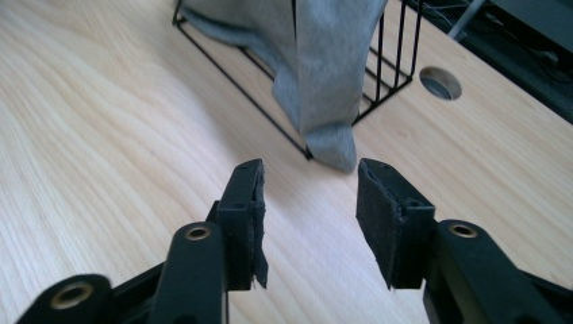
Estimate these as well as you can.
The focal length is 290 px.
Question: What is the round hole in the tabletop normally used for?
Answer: Passing cables through the desk

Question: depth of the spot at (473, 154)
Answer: Approx. 27.4 centimeters

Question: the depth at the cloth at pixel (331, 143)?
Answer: Approx. 21.3 centimeters

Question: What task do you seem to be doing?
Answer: I seem to be putting a grey cloth into a black wire basket, or taking it out.

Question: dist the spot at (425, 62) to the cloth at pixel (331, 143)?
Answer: Approx. 19.7 centimeters

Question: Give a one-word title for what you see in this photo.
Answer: Laundry

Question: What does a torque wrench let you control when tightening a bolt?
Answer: How much turning force is applied

